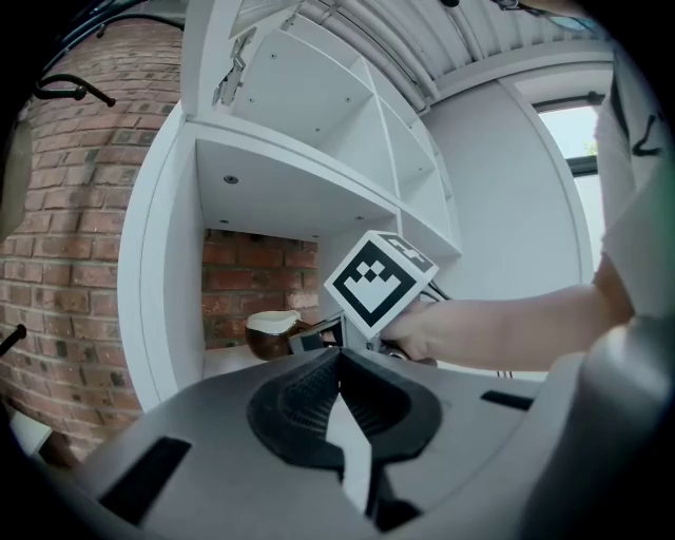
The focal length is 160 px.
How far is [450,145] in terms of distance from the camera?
2.504 ft

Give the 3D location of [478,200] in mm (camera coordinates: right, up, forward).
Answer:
(746, 359, 640)

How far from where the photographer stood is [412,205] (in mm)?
605

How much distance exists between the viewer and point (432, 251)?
616mm

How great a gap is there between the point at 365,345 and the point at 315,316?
37.8 cm

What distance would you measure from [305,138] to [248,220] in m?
0.373

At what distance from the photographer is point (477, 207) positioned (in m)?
0.645

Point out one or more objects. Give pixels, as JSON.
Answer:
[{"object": "corrugated ceiling", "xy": [507, 25]}, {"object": "window", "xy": [579, 131]}]

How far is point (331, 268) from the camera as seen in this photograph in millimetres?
354

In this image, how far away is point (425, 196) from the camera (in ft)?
1.854

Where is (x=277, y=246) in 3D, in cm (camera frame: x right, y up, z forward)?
(-16.2, 6.2, 41.9)

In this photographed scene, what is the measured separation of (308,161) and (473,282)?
880 mm

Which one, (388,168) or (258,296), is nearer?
(388,168)

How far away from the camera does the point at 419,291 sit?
102 mm

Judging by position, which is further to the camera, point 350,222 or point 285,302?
point 285,302

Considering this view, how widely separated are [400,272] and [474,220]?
893 millimetres

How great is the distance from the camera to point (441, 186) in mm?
521

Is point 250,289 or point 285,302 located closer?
point 250,289
